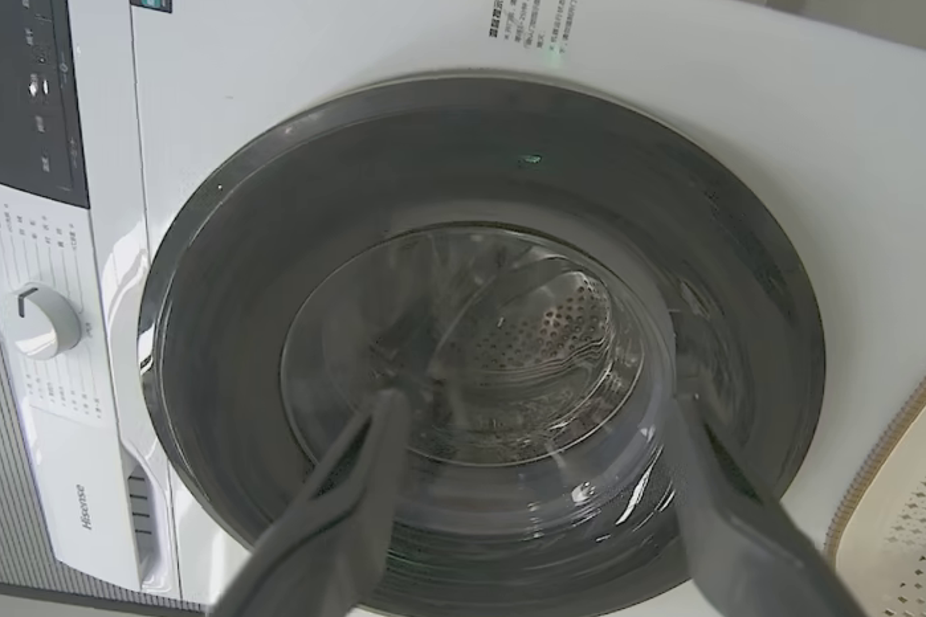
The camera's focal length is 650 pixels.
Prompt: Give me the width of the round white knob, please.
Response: 48 mm, roughly.

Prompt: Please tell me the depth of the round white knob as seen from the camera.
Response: About 423 mm from the camera.

